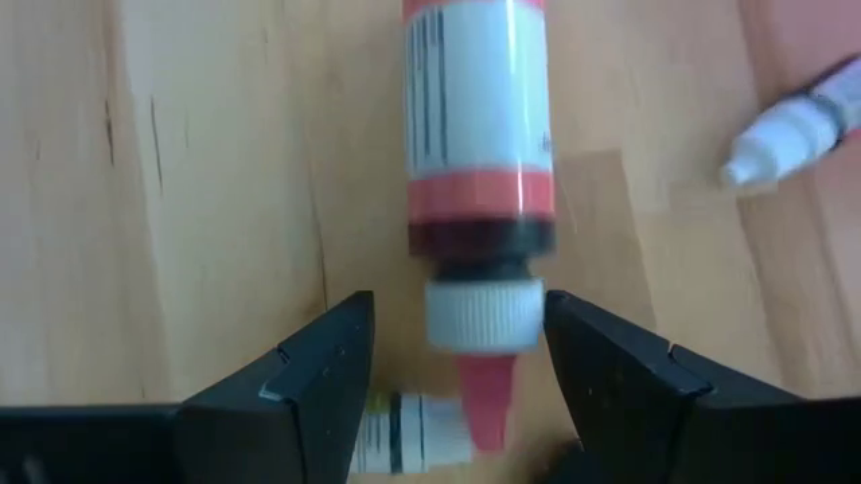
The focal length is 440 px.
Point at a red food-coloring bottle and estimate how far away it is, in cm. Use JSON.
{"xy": [479, 148], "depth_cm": 9.1}
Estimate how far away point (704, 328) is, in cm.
12.1
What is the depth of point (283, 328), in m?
0.117
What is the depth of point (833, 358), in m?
0.121
